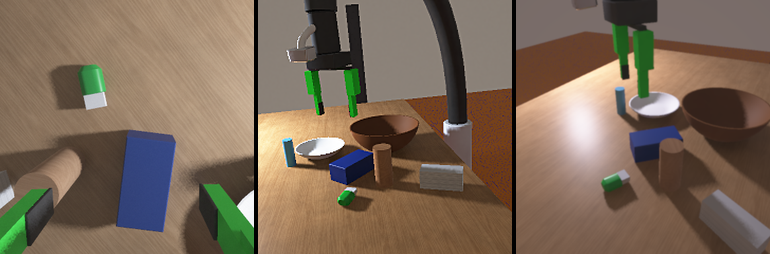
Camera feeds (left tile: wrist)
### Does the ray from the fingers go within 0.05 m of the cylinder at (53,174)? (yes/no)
no

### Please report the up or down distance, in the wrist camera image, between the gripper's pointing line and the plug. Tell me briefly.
0.061 m up.

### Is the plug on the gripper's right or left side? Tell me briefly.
That's left.

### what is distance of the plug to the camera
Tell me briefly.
0.259 m from the camera.

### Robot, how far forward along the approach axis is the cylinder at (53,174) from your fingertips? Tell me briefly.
About 0.082 m along the axis.

